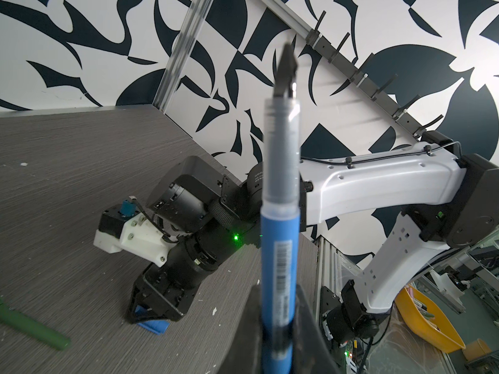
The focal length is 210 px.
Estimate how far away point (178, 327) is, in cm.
31.7
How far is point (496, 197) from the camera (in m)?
0.245
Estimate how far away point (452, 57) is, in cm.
52.2
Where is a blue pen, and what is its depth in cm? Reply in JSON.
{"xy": [280, 146], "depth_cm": 5.5}
